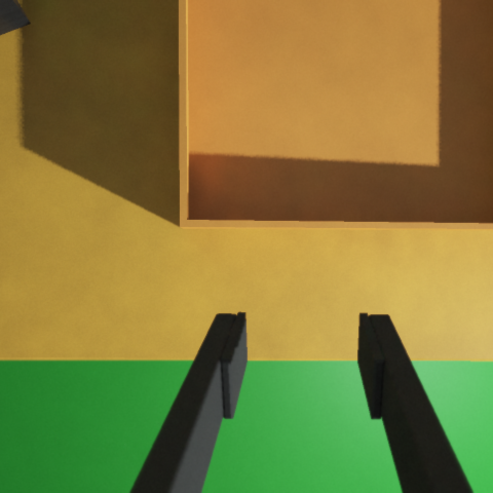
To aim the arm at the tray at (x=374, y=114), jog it 1.9 inches to the right and 2.6 inches up.
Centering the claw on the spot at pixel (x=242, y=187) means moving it 1.5 inches to the left and 0.9 inches up.
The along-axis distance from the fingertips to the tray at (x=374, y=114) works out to 7.3 inches.
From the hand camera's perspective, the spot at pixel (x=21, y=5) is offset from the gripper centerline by 4.8 inches up.
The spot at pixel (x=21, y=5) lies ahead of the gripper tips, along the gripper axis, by 5.9 inches.
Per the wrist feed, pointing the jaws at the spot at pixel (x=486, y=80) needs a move up.
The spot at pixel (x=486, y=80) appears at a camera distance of 11.6 inches.
